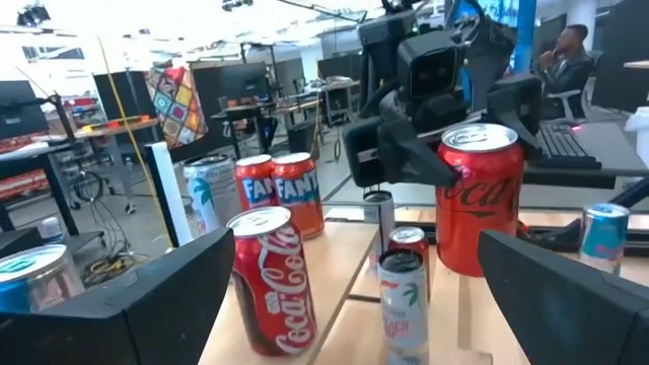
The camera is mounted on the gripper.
The surface at [290, 83] has a depth from the camera of 18.2 ft.
The camera sees the surface at [307, 45] at a depth of 18.2 ft.
Comparing how far the surface at [163, 197] and the surface at [451, 299] are from the camera, the nearer is the surface at [451, 299].
The surface at [353, 241] sits 1.5 ft from the camera.
From the look of it, the surface at [62, 80] is 15.4 ft from the camera.
